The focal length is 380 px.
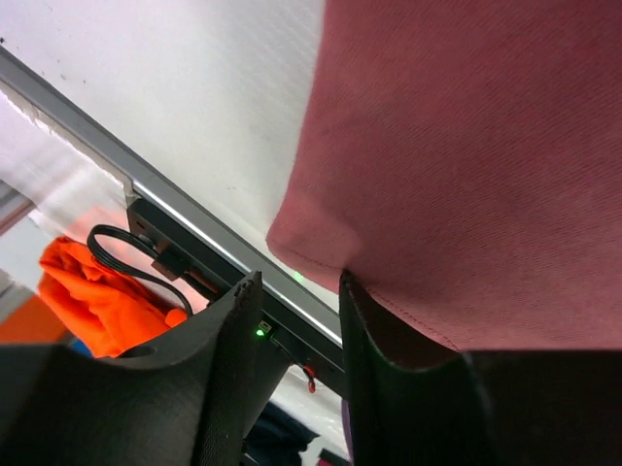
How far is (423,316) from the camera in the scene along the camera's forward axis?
0.441 feet

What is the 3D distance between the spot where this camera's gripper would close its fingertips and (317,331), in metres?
0.071

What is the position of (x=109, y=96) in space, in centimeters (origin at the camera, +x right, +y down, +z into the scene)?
(-8.0, -5.3, 14.4)

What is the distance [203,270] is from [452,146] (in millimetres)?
166

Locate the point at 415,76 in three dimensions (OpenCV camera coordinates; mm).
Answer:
(17, -28, 67)

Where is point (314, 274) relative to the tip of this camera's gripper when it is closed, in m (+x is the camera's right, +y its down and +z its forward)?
(0.007, -0.008, 0.012)

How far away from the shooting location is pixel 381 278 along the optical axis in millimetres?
133

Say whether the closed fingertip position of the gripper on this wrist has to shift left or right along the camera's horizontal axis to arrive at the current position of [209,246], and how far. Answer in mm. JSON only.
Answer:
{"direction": "left", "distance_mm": 49}

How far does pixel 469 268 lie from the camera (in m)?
0.101

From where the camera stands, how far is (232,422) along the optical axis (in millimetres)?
100

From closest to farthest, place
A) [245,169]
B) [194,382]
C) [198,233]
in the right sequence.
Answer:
1. [194,382]
2. [245,169]
3. [198,233]

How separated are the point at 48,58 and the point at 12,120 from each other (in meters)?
0.091

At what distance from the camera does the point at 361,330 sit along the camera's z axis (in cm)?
9.4

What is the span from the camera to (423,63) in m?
0.064

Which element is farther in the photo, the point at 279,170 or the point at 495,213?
the point at 279,170

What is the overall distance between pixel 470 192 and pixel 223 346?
65 mm

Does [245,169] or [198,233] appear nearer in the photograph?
[245,169]

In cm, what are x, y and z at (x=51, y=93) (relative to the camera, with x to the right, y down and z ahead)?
(-12.3, -6.6, 17.4)

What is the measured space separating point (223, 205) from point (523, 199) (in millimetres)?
120

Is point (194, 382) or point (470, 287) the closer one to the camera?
point (194, 382)

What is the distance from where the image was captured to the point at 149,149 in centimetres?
16.0

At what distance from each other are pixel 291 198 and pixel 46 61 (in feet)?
0.391

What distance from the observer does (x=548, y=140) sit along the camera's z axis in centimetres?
6.4

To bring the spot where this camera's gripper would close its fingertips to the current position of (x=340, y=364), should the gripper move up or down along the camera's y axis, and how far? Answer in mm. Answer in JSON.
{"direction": "down", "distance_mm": 49}

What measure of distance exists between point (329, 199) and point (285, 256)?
0.184 ft

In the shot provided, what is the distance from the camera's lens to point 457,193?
84mm

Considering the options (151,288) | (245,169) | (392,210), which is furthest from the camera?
(151,288)
